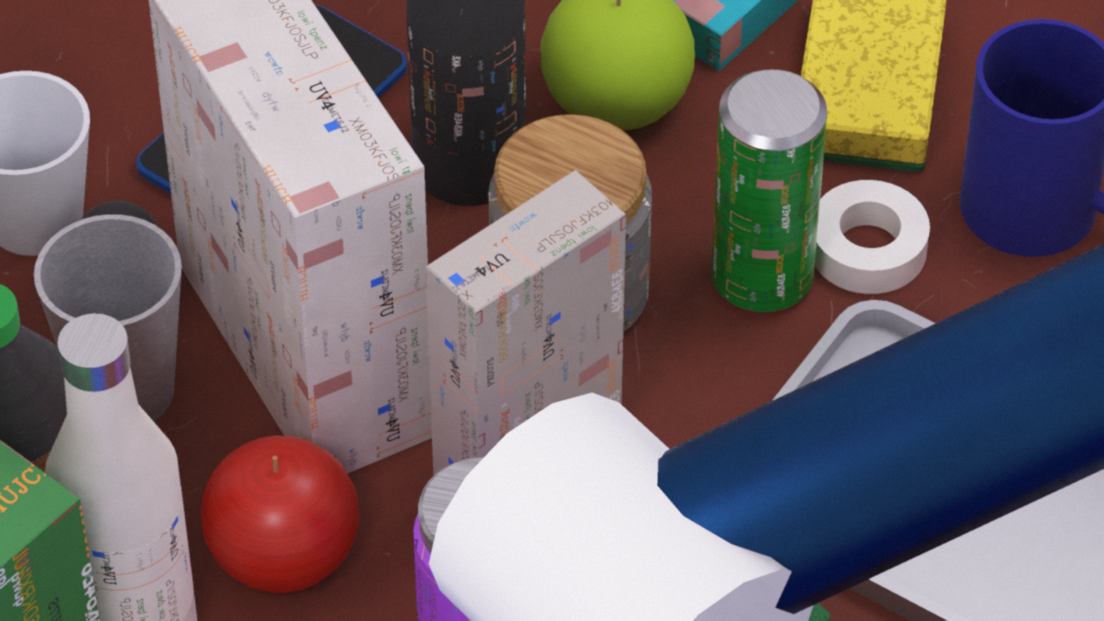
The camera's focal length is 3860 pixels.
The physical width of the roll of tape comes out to 6 cm.
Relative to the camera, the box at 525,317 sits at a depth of 179 cm.
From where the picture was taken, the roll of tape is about 201 cm away.
